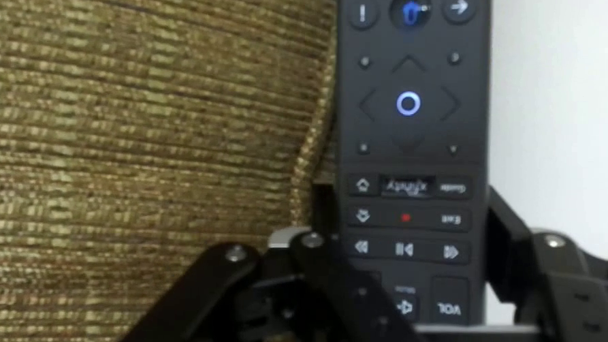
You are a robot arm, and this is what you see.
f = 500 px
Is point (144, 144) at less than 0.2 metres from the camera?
yes

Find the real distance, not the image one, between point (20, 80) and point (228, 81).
roughly 0.055 metres

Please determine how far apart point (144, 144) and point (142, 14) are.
roughly 0.037 metres

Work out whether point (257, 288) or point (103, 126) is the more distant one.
point (103, 126)

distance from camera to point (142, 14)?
roughly 0.140 metres

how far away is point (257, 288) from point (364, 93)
roughly 0.061 metres

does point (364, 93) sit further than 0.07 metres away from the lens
yes

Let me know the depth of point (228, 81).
roughly 0.150 metres

